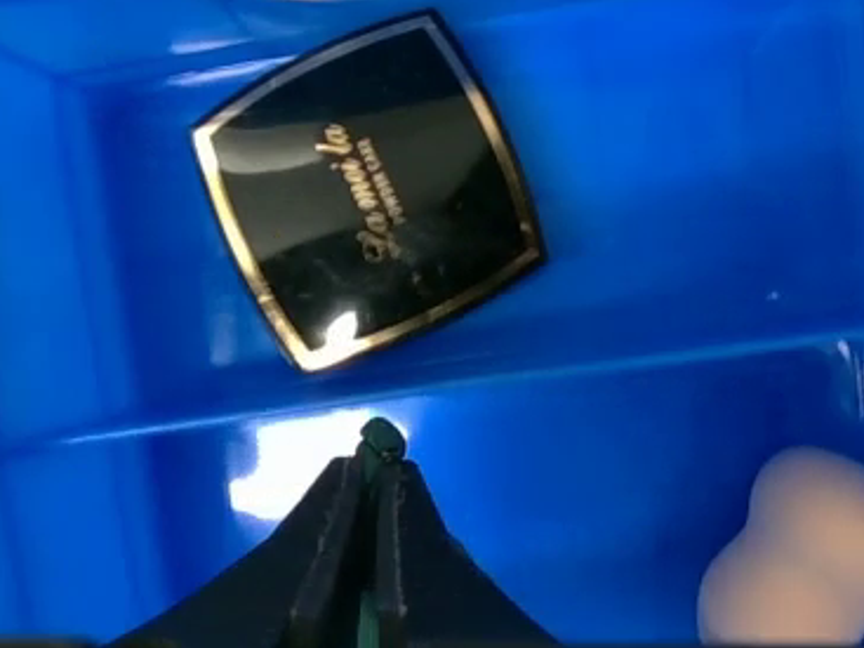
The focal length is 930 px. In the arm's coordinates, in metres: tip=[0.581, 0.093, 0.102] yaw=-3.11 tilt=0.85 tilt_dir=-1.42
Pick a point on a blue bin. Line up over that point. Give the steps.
Blue bin: at (803, 53)
Going straight down, the gripper lands at: (427, 435)
Gap right in the image ~ 0.084 m
Gap up in the image ~ 0.085 m
Image right, in the arm's axes = (cos(yaw), sin(yaw)) = (cos(-3.11), sin(-3.11)) = (-1.000, -0.032)
Image up, in the arm's axes = (-sin(yaw), cos(yaw)) = (0.032, -1.000)
Move = gap right * image right + gap up * image up = 0.084 * (-1.000, -0.032) + 0.085 * (0.032, -1.000) = (-0.081, -0.088) m
New position = tip + move = (0.581, 0.093) + (-0.081, -0.088) = (0.500, 0.005) m
Length of the move = sqrt((-0.081)**2 + (-0.088)**2) = 0.120 m
Already lined up (within 0.02 m)? 0.120 >= 0.02, so no
